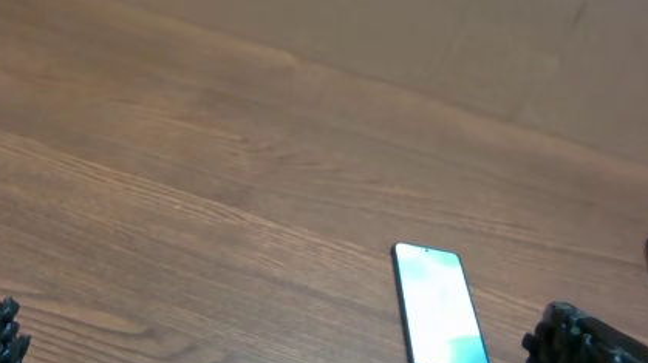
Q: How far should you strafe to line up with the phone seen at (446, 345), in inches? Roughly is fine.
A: Right by 7 in.
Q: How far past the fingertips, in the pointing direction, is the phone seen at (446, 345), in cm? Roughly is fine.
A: Around 26 cm.
